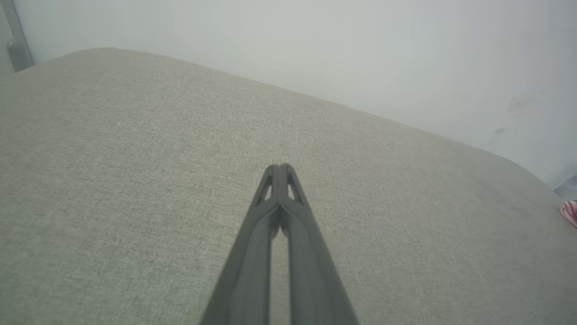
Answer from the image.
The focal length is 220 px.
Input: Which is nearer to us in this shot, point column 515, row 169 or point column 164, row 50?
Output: Point column 515, row 169.
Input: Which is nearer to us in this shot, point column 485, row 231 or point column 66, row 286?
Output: Point column 66, row 286.
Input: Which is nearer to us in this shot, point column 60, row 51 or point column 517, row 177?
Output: Point column 517, row 177.
